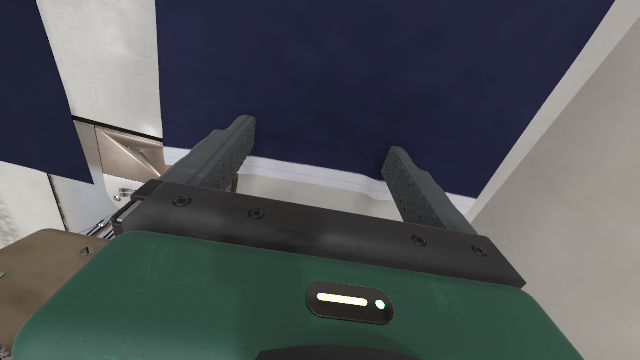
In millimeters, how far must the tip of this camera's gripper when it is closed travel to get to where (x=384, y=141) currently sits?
63

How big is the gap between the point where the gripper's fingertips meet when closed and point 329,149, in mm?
32

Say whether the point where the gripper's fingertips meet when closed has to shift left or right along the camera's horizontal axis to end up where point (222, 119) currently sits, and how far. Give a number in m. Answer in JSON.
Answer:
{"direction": "left", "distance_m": 0.083}

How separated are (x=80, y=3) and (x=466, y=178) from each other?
336 mm

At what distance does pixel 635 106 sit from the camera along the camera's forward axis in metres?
0.45

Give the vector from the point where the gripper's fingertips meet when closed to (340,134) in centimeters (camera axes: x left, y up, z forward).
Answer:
(-1.6, 1.3, 2.3)

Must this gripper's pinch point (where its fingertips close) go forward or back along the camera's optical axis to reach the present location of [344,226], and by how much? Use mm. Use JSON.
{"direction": "back", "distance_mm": 112}

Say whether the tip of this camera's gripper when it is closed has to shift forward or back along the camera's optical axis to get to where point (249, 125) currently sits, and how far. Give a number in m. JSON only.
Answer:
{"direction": "back", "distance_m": 0.026}

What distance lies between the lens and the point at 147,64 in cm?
18.1

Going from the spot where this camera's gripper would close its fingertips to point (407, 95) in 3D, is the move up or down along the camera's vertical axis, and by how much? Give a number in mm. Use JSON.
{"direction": "up", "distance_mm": 42}

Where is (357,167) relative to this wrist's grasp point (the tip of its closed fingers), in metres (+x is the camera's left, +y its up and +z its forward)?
(-0.034, -0.015, 0.041)

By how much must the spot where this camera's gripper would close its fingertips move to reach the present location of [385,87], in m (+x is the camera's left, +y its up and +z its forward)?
(-0.051, 0.047, 0.005)

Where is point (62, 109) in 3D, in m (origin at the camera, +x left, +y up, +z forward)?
(0.215, 0.059, 0.198)

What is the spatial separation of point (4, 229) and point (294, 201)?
0.33m

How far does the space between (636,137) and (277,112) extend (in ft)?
2.20

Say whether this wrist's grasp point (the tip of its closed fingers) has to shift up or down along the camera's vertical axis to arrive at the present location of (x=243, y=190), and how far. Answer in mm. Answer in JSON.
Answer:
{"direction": "down", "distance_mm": 37}

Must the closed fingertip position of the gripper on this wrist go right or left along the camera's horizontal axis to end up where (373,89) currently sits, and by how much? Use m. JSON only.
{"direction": "right", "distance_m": 0.041}

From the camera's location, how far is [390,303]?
2.03 inches

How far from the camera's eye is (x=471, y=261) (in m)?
0.07

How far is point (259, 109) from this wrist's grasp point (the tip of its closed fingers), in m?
0.06
